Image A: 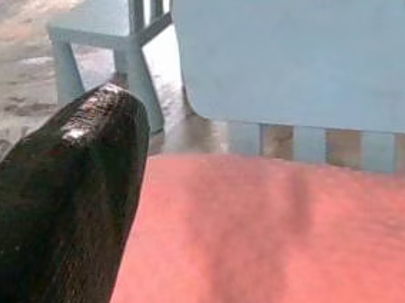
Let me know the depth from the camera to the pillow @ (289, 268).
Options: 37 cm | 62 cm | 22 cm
62 cm
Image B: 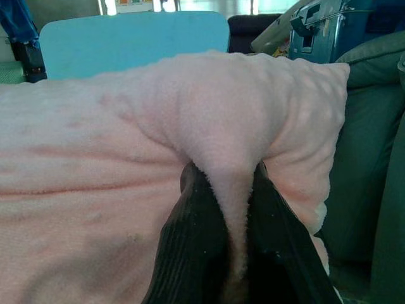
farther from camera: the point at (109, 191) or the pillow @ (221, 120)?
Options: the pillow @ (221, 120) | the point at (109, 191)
the point at (109, 191)
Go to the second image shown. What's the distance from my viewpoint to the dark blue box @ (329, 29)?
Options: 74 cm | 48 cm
74 cm
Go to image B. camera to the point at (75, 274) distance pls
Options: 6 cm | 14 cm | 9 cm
9 cm
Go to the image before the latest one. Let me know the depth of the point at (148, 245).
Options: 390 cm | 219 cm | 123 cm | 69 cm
69 cm
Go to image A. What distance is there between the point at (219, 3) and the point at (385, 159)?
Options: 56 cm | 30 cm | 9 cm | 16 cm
30 cm
